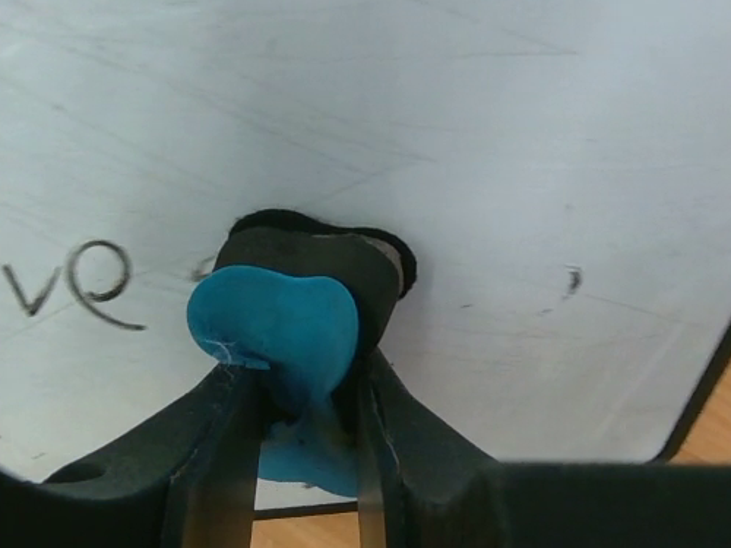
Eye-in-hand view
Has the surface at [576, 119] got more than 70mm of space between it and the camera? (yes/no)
Yes
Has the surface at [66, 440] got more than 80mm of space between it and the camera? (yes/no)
Yes
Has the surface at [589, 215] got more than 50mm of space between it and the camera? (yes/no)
Yes
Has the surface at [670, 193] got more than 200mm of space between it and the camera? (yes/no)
No
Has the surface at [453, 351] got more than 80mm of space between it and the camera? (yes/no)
Yes
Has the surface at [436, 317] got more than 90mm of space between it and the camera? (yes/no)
Yes
